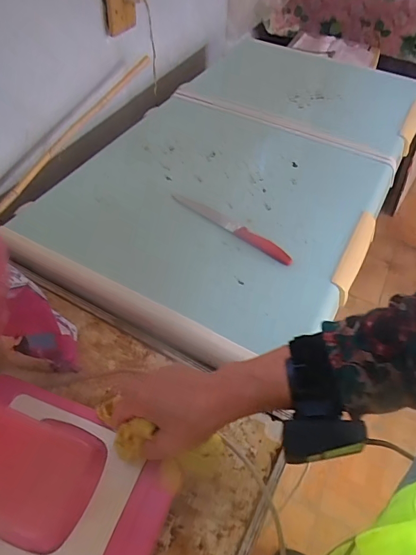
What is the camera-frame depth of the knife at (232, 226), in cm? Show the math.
Edges: (173, 194), (292, 263)
True size across the view ~ 22.1 cm
Size in pixels = sqrt((292 - 173)**2 + (263 - 194)**2) = 138 px
Focal length ~ 390 px
Depth = focal length * true size / size in pixels = 390 * 22.1 / 138 = 62.5 cm
